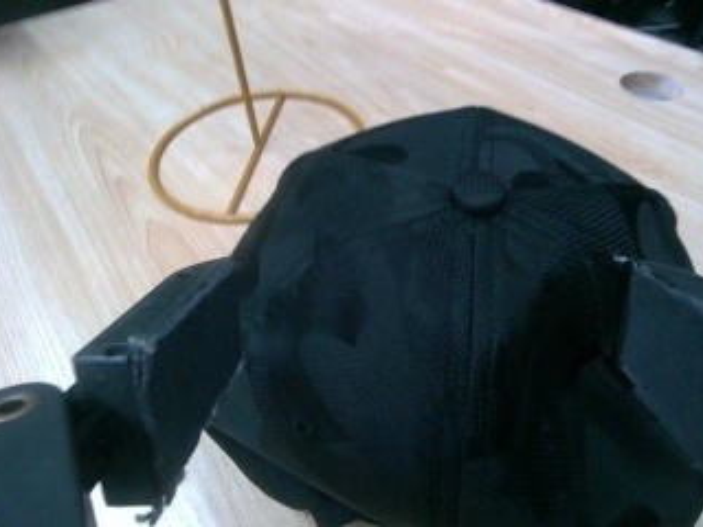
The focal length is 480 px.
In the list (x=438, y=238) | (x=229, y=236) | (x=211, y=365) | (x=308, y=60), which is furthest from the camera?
(x=308, y=60)

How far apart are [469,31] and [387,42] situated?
0.09m

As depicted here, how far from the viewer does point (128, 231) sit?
31.4cm

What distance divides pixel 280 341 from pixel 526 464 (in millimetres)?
62

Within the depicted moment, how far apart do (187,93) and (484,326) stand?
410 millimetres

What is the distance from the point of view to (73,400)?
66 millimetres

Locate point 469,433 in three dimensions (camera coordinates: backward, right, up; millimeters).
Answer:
(-95, 24, -34)

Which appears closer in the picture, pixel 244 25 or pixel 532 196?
pixel 532 196

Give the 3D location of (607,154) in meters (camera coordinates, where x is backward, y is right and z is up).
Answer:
(-0.331, 0.184, 0.078)

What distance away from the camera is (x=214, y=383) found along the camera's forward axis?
86 millimetres

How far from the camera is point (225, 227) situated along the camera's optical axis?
1.018 ft

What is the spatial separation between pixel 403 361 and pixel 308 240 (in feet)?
0.15

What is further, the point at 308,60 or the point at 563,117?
the point at 308,60

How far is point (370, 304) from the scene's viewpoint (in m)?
0.11

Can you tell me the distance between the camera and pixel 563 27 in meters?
0.47

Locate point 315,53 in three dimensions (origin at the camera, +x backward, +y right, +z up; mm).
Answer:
(-464, -34, 203)

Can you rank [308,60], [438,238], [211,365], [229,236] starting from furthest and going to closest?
[308,60], [229,236], [438,238], [211,365]

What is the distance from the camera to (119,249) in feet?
1.00

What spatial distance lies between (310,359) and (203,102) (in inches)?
14.33

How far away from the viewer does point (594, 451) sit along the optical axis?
0.342 ft

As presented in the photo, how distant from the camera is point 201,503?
0.656 ft

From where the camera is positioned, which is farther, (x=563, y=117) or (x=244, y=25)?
(x=244, y=25)

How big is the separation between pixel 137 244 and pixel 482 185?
0.25m
